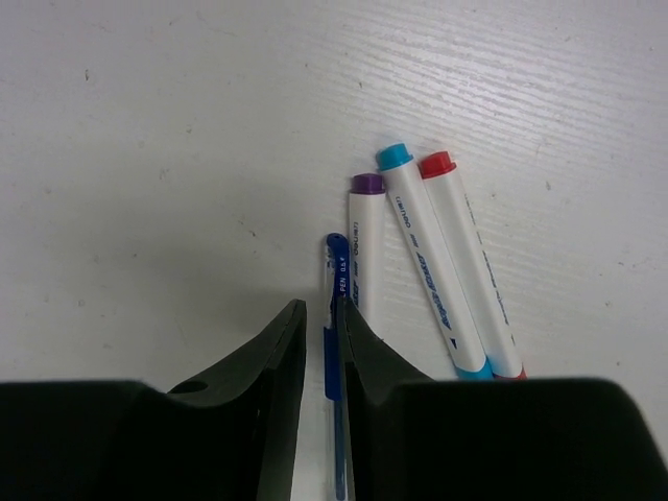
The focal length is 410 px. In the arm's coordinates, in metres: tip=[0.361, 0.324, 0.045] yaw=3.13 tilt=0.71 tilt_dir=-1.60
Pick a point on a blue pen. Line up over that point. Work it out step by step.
Blue pen: at (337, 249)
Going straight down, the gripper lands at: (322, 297)
Offset right in the picture ~ 0.006 m
Offset up in the picture ~ 0.020 m
Picture right, in the arm's axes = (cos(yaw), sin(yaw)) = (cos(3.13), sin(3.13)) = (-1.000, 0.012)
Picture up, in the arm's axes = (-sin(yaw), cos(yaw)) = (-0.012, -1.000)
Move = offset right * picture right + offset up * picture up = 0.006 * (-1.000, 0.012) + 0.020 * (-0.012, -1.000) = (-0.006, -0.020) m
Target = tip + move = (0.361, 0.324) + (-0.006, -0.020) = (0.355, 0.304) m
Distance to move = sqrt((-0.006)**2 + (-0.020)**2) = 0.021 m
Lined up before the move (within 0.02 m)? 0.021 >= 0.02, so no
